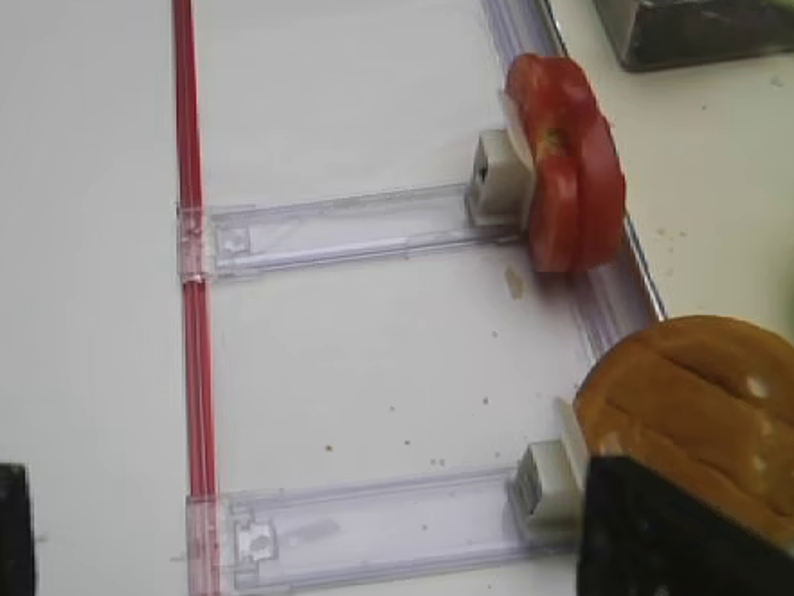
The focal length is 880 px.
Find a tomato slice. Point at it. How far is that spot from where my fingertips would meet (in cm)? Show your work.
Where the fingertips would meet: pixel (308, 518), depth ≈ 12.1 cm
Tomato slice: pixel (553, 222), depth ≈ 33.7 cm
Forward = object depth - fingertip depth = 33.7 - 12.1 = 21.6 cm
Right of the fingertips ≈ 9.5 cm
Down from the fingertips ≈ -6.3 cm
Distance = √(forward² + right² + down²) = √(21.6² + 9.5² + (-6.3)²) = 24.4 cm
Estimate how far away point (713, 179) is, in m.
0.399
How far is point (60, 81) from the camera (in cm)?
46.3
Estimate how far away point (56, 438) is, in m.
0.359
